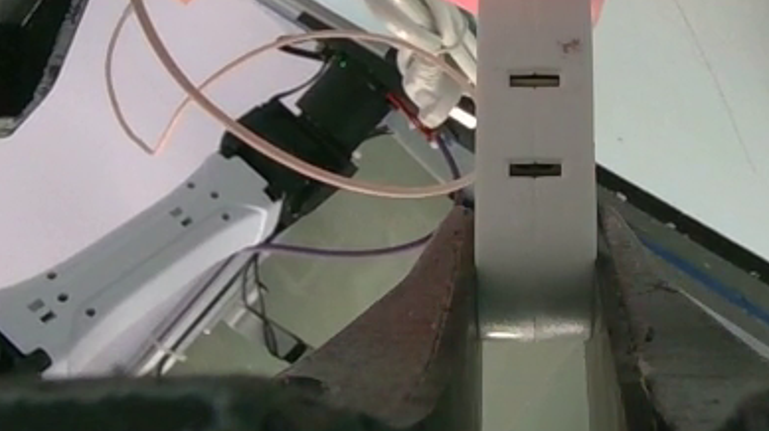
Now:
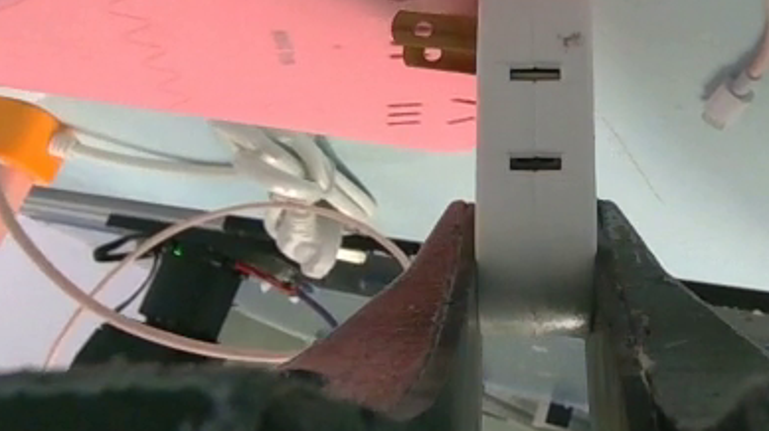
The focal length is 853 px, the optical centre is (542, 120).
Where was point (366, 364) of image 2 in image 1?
on the gripper
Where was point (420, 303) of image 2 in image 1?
on the gripper
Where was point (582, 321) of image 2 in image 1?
on the gripper
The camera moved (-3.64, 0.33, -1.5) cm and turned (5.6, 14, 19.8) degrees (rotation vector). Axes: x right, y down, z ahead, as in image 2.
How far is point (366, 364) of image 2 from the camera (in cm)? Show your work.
In image 1: it moves with the camera, so can't triangulate
Estimated depth: about 7.7 cm
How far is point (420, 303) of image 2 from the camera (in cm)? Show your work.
In image 1: it moves with the camera, so can't triangulate
Estimated depth: about 9.5 cm
